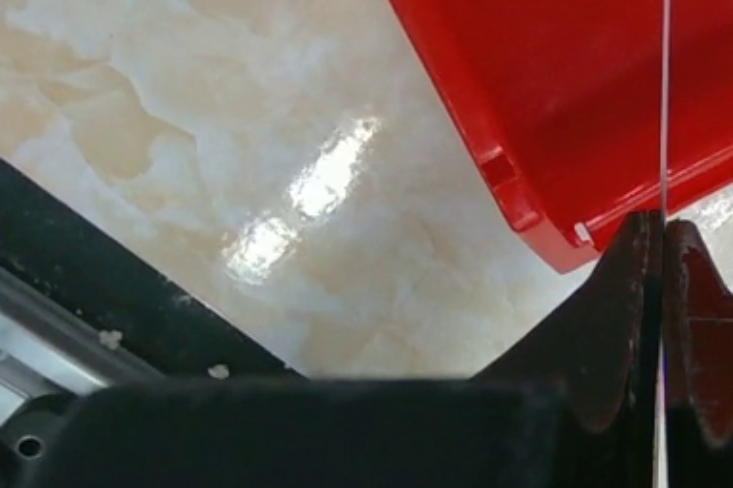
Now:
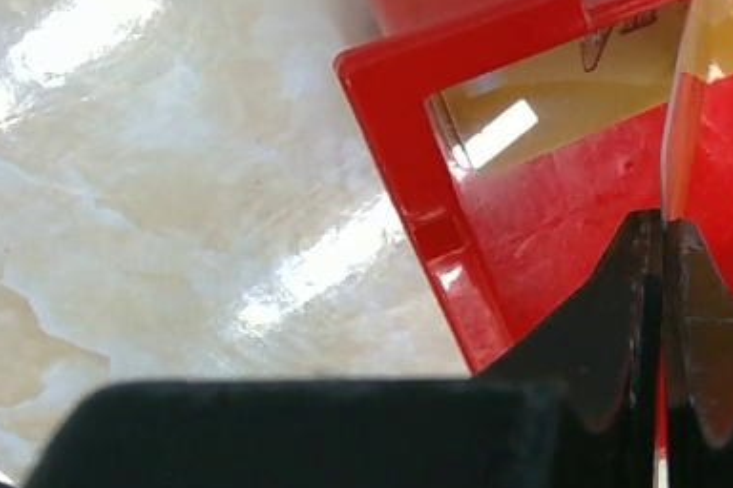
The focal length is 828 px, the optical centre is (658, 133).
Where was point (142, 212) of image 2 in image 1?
[201, 1]
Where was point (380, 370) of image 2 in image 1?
[415, 157]
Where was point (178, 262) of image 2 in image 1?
[234, 46]
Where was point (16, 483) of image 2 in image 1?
[141, 253]
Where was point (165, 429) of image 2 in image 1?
on the gripper
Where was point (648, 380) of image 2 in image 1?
on the gripper
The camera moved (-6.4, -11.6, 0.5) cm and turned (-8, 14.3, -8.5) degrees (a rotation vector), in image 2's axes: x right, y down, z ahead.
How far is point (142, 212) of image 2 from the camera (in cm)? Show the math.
In image 1: (201, 1)
Lens distortion: small
With the camera's turn undone = (201, 1) rotated by (8, -14.3, 8.5) degrees = (-106, -263)
Shift in y = -263 − 212 = -475 px
Pixels from centre = -263 − 133 = -396 px
Depth = (focal length × move down − pixels from centre × move ahead) ÷ shift = (828 × (-11.6) − (-396) × 0.5) ÷ (-475) = (-9604.8 − (-198)) ÷ (-475) = -9406.8 ÷ (-475) = 19.8 cm
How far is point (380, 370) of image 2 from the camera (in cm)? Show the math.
In image 1: (415, 157)
Lens distortion: small
With the camera's turn undone = (415, 157) rotated by (8, -14.3, 8.5) degrees = (172, -21)
Shift in y = -21 − 370 = -391 px
Pixels from centre = -21 − 133 = -154 px
Depth = (focal length × move down − pixels from centre × move ahead) ÷ shift = (828 × (-11.6) − (-154) × 0.5) ÷ (-391) = (-9604.8 − (-77)) ÷ (-391) = -9527.8 ÷ (-391) = 24.4 cm
